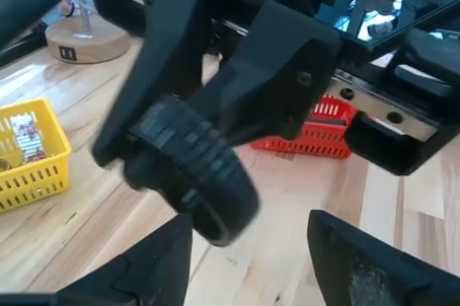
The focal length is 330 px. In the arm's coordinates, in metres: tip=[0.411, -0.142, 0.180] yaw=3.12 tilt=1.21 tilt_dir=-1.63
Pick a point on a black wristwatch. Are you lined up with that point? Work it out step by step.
Black wristwatch: pixel (202, 174)
Where the gripper would land if lowered straight down: (254, 224)
Offset right in the picture ≈ -0.018 m
Offset up in the picture ≈ 0.003 m
Picture right, in the arm's axes = (cos(yaw), sin(yaw)) = (cos(3.12), sin(3.12)) = (-1.000, 0.022)
Picture up, in the arm's axes = (-sin(yaw), cos(yaw)) = (-0.022, -1.000)
Move = offset right · picture right + offset up · picture up = -0.018 · (-1.000, 0.022) + 0.003 · (-0.022, -1.000) = (0.018, -0.003) m
New position = tip + move = (0.411, -0.142) + (0.018, -0.003) = (0.429, -0.145) m
Distance to move = √(0.018² + (-0.003)²) = 0.018 m
Lined up (within 0.02 m)? 0.018 < 0.02, so yes
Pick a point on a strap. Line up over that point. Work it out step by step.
Strap: pixel (216, 200)
Where the gripper would land if lowered straight down: (254, 224)
Offset right in the picture ≈ -0.013 m
Offset up in the picture ≈ 0.000 m
Picture right, in the arm's axes = (cos(yaw), sin(yaw)) = (cos(3.12), sin(3.12)) = (-1.000, 0.022)
Picture up, in the arm's axes = (-sin(yaw), cos(yaw)) = (-0.022, -1.000)
Move = offset right · picture right + offset up · picture up = -0.013 · (-1.000, 0.022) + 0.000 · (-0.022, -1.000) = (0.013, 0.000) m
New position = tip + move = (0.411, -0.142) + (0.013, 0.000) = (0.424, -0.142) m
Distance to move = √(0.013² + 0.000²) = 0.013 m
Lined up already (within 0.02 m)? 0.013 < 0.02, so yes
